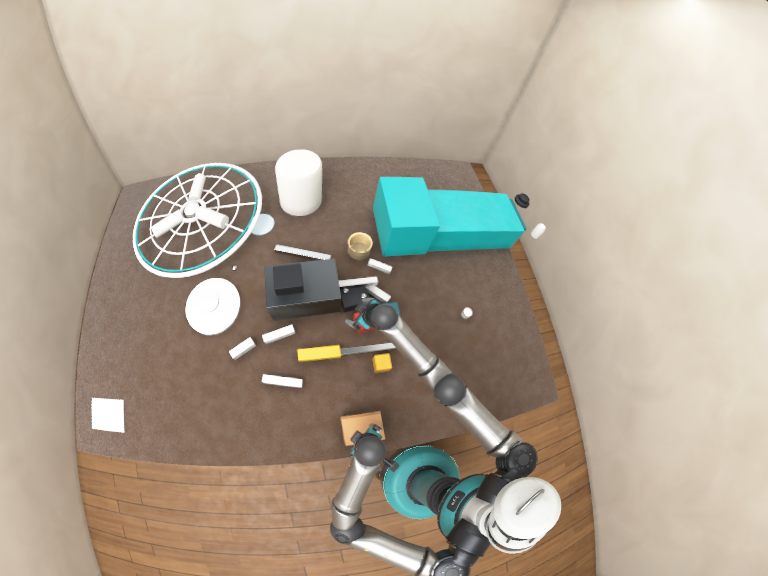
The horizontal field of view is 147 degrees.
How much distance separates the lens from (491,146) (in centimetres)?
255.3

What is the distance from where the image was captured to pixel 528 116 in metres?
1.97

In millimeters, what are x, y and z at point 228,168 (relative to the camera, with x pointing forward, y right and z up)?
(1179, -720, 553)

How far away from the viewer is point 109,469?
1.06 m

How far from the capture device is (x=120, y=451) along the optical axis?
25.60 inches

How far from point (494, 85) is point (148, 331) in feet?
8.97

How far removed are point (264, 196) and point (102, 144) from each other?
6.574 ft

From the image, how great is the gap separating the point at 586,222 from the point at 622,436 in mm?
1440

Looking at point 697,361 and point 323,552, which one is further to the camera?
point 323,552

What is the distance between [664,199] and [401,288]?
149.2 centimetres

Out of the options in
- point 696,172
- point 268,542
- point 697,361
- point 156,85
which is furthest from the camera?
point 156,85

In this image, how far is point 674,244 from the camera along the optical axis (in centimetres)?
101.6

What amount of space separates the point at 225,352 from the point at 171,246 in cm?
54.6

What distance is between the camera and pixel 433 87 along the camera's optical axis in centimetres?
191.4

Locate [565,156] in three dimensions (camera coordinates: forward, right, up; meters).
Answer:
(1.702, 1.283, 0.930)

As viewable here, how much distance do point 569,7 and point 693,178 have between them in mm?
1504

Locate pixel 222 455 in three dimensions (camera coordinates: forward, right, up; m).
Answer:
(0.752, -0.515, -0.534)

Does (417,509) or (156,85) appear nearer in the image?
(417,509)

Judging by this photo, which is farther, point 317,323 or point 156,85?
point 156,85

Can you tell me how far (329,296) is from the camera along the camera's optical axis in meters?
0.93

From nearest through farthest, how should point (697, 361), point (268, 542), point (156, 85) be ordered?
point (697, 361)
point (268, 542)
point (156, 85)

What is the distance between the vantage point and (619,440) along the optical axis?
134.2 centimetres

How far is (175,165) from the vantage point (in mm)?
2008
